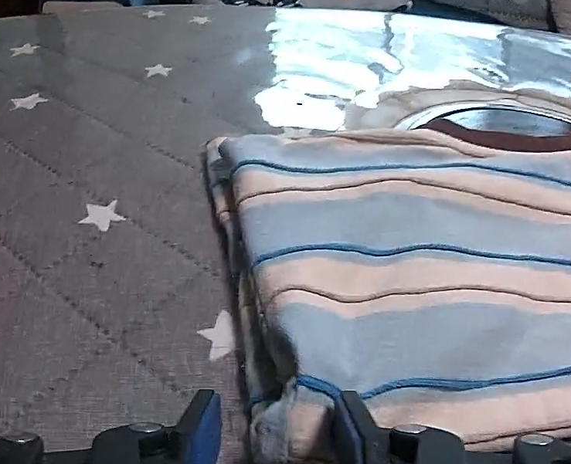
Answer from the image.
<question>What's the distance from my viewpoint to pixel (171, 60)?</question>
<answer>Approximately 43.4 cm</answer>
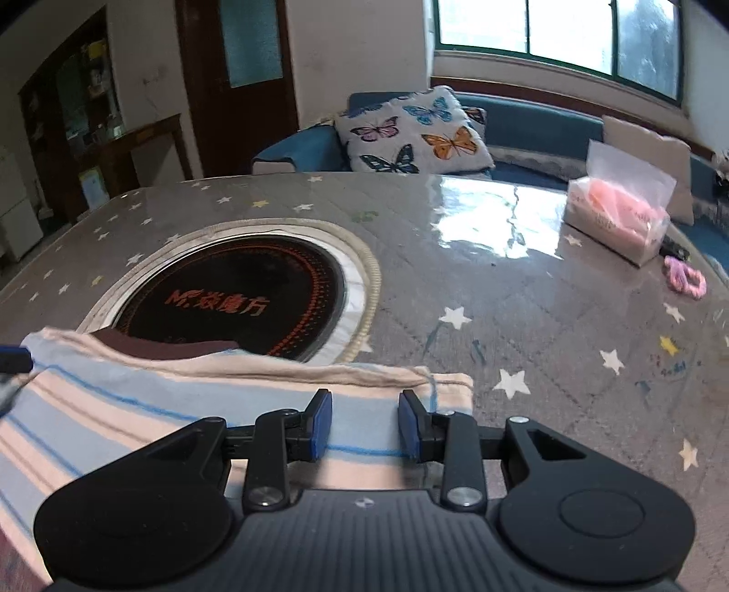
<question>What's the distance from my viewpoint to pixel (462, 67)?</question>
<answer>Approximately 171.7 cm</answer>
